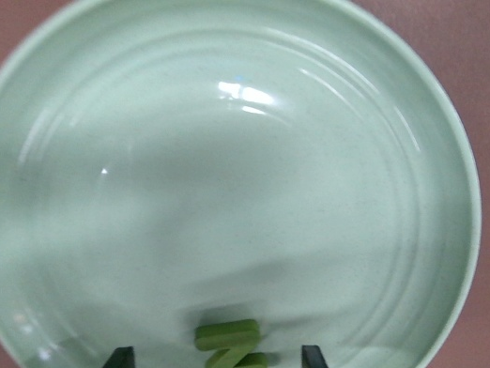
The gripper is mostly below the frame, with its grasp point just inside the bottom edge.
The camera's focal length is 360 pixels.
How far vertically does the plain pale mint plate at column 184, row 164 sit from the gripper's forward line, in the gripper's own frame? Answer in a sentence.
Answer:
In the wrist view, the vertical jog that puts the tool tip in line with the plain pale mint plate is 3.4 inches up.
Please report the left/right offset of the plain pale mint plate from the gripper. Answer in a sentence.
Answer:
Lining my fingers up with the plain pale mint plate takes a sideways move of 0.5 inches left.
